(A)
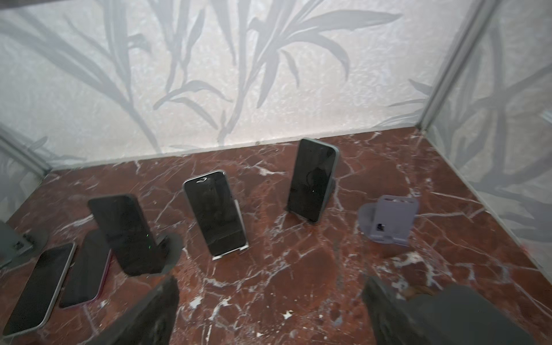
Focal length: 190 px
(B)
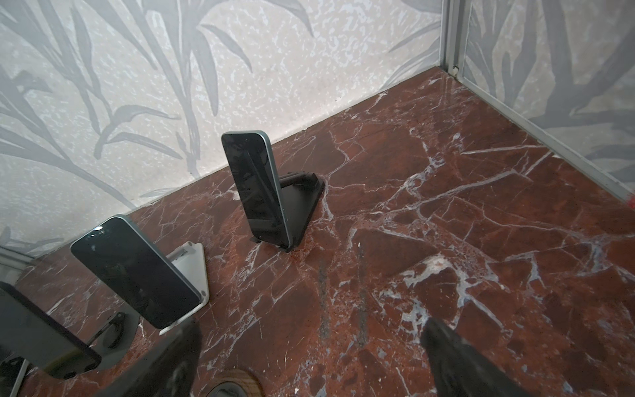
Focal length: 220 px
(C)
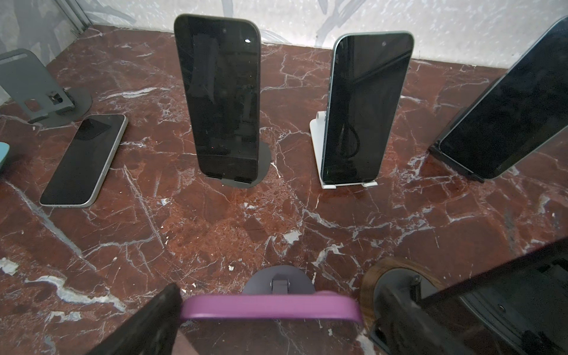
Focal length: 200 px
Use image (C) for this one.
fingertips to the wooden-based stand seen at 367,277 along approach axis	8.6 cm
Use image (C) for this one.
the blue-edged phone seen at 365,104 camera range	20.0 cm
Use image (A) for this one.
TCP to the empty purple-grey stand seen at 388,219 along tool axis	19.7 cm
